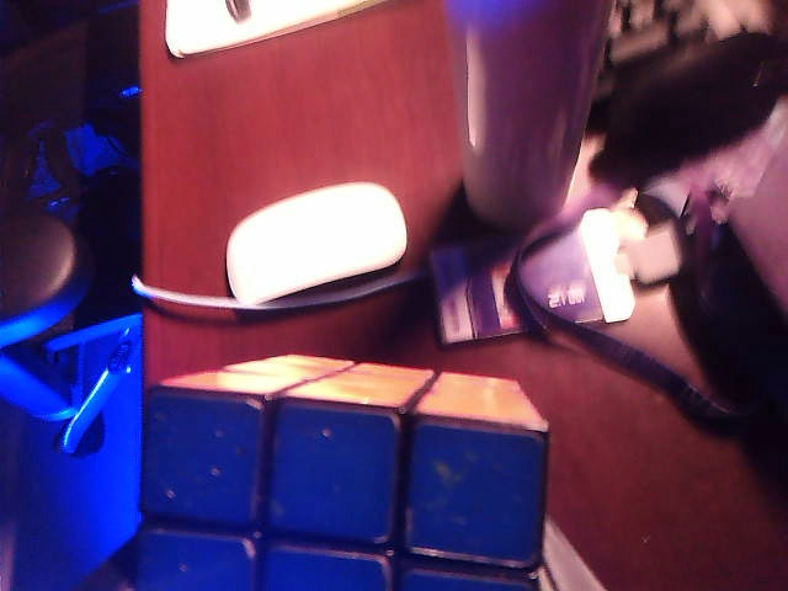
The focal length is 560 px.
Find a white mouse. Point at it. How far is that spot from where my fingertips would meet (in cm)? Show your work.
Where the fingertips would meet: pixel (348, 511), depth ≈ 9.6 cm
White mouse: pixel (335, 233), depth ≈ 34.2 cm
Forward = object depth - fingertip depth = 34.2 - 9.6 = 24.6 cm
Right of the fingertips ≈ -3.1 cm
Down from the fingertips ≈ -7.4 cm
Straight-line distance = √(forward² + right² + down²) = √(24.6² + (-3.1)² + (-7.4)²) = 25.9 cm
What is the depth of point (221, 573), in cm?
7.8
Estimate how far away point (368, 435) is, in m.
0.076
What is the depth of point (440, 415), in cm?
7.6
